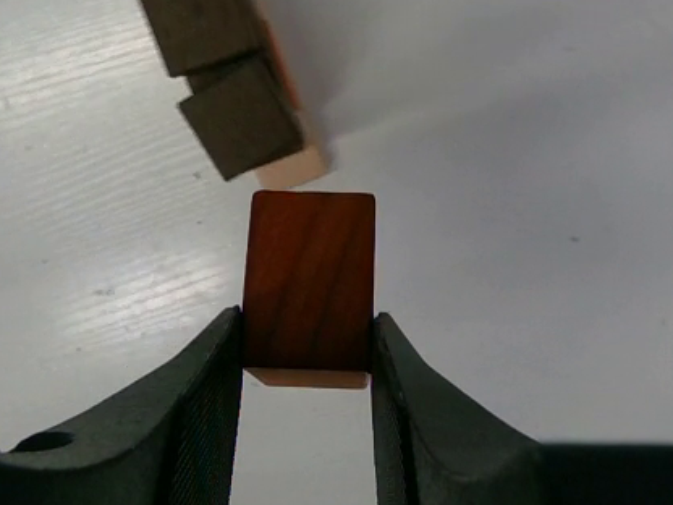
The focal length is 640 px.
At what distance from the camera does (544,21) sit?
27.7 centimetres

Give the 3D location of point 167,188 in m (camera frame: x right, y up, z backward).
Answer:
(-0.080, 0.030, -0.298)

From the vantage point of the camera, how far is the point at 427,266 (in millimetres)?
312

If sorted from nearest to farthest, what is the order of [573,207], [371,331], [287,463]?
[371,331]
[573,207]
[287,463]

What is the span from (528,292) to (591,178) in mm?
63

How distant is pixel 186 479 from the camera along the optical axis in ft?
0.23

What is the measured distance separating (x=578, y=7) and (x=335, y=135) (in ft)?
0.40

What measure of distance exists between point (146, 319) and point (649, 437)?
0.907 ft

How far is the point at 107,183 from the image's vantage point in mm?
296

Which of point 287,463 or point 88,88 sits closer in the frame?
point 88,88

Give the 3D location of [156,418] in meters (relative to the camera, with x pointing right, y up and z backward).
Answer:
(-0.023, -0.022, -0.082)

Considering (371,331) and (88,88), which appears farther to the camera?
(88,88)

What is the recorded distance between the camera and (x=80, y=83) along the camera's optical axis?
0.924 ft

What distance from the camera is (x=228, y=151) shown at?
8.06 inches

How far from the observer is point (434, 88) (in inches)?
11.24

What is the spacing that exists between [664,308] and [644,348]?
0.02 m

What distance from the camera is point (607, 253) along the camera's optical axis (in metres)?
0.31

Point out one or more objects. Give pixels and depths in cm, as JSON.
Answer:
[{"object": "reddish-brown block", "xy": [309, 274], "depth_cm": 14.5}]
